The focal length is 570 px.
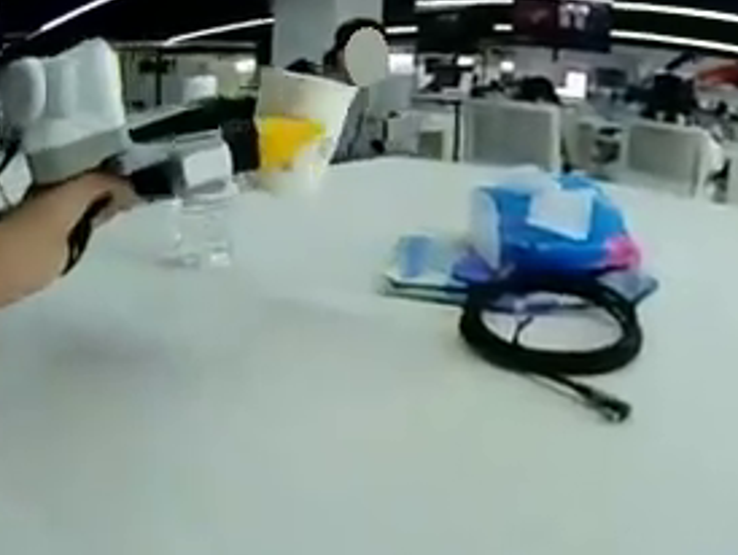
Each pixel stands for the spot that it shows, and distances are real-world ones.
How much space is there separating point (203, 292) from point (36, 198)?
0.636 feet

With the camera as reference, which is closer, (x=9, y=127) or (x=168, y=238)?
(x=9, y=127)

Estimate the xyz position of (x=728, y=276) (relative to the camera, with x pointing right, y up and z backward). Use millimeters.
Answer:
(374, 9, -513)

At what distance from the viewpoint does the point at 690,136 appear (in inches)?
98.22

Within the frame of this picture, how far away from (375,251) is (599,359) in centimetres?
29.4

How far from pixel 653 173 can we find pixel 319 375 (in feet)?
9.28

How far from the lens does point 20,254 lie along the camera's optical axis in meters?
0.29

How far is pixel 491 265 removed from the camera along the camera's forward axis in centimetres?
45.8

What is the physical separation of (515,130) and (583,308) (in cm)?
240.5

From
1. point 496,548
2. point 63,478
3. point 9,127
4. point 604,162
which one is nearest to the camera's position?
point 496,548

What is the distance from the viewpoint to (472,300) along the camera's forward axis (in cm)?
40.3

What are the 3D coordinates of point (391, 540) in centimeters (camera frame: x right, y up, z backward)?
(0.7, -10.0, -20.1)

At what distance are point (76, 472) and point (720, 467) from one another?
313 millimetres

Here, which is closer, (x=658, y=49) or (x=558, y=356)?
(x=558, y=356)

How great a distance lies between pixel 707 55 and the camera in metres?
4.54

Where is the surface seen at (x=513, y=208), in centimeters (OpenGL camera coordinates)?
(11.9, 5.9, -46.3)

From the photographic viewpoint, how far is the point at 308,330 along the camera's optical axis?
0.39 m

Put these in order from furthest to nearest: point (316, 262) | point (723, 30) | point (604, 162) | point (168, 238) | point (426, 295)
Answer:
1. point (723, 30)
2. point (604, 162)
3. point (168, 238)
4. point (316, 262)
5. point (426, 295)

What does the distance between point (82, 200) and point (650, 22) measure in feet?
18.93

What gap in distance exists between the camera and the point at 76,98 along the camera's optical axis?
27.3 centimetres

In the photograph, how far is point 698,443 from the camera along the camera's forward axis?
24.7cm

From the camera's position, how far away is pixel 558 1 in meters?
3.50
